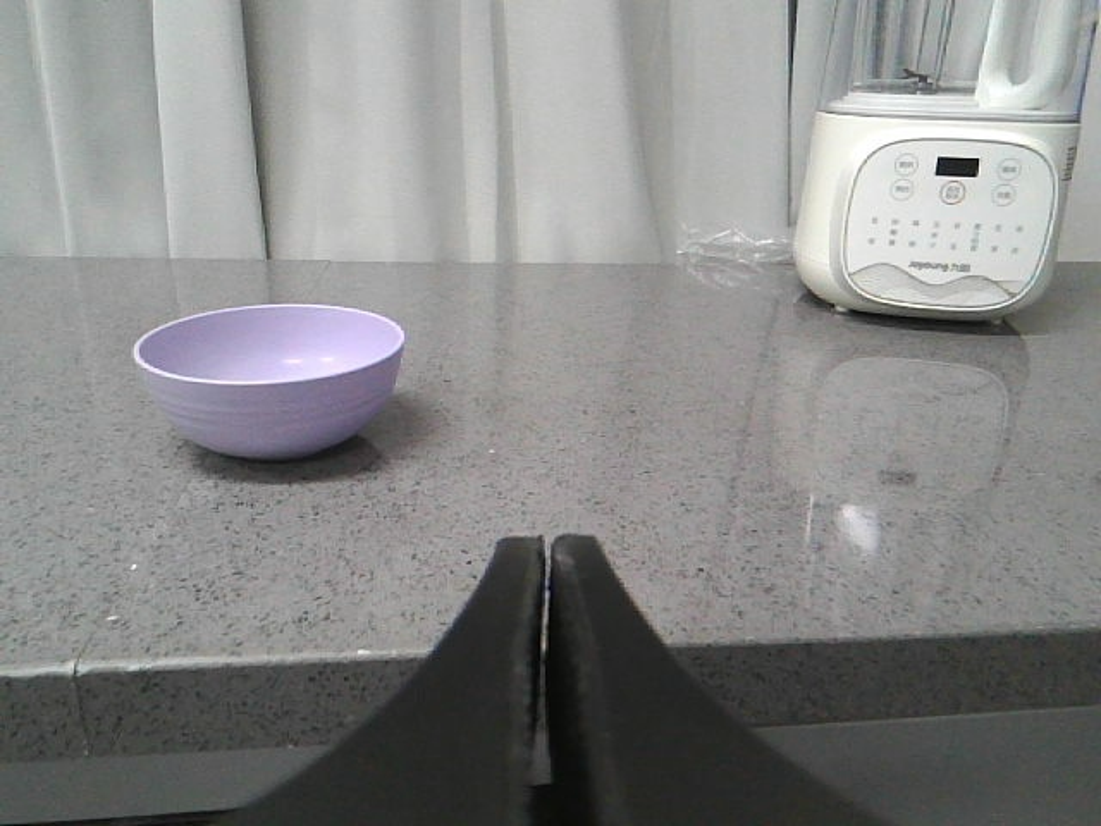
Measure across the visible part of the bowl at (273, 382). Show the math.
True size ≈ 11.5 cm
Edges: (145, 382), (394, 382)
Size in the image = 394 - 145 = 249 px
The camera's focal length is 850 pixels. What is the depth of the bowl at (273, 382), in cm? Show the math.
Distance = focal length · true size / size in the image = 850 · 11.5 / 249 = 39.3 cm
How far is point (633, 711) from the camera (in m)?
0.075
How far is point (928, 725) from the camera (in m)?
0.344
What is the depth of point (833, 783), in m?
0.349
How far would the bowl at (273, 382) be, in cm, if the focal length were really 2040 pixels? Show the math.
Distance = focal length · true size / size in the image = 2040 · 11.5 / 249 = 94.2 cm
